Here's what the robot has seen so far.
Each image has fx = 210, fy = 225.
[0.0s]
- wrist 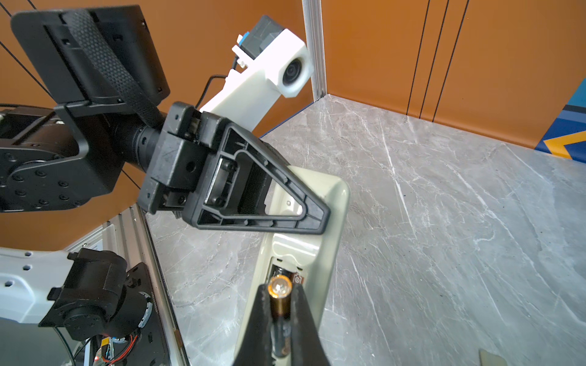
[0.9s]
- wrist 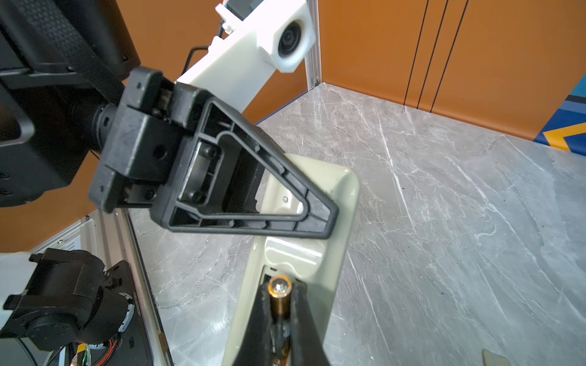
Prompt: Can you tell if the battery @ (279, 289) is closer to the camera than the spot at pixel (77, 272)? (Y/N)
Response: Y

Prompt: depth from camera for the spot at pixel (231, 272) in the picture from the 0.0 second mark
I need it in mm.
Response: 381 millimetres, roughly.

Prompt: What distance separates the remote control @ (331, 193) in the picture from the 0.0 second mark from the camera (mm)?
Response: The depth is 122 millimetres.

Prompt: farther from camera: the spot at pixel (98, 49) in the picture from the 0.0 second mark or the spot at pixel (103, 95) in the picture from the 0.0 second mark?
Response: It's the spot at pixel (103, 95) in the picture from the 0.0 second mark.

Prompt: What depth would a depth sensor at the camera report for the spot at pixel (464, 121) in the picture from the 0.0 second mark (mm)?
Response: Close to 518 millimetres.

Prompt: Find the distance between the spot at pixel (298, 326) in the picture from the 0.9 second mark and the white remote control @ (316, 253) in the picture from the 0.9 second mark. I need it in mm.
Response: Just about 34 millimetres.

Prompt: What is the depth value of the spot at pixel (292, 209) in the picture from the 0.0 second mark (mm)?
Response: 127 millimetres, roughly.

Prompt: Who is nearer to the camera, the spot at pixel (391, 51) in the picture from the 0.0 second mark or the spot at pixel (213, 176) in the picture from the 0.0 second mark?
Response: The closer one is the spot at pixel (213, 176) in the picture from the 0.0 second mark.

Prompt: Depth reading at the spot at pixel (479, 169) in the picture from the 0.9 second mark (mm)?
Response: 391 millimetres.

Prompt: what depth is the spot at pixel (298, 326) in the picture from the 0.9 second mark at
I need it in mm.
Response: I'd estimate 68 millimetres.

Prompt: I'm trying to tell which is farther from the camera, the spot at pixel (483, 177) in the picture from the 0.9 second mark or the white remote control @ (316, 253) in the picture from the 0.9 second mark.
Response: The farther one is the spot at pixel (483, 177) in the picture from the 0.9 second mark.

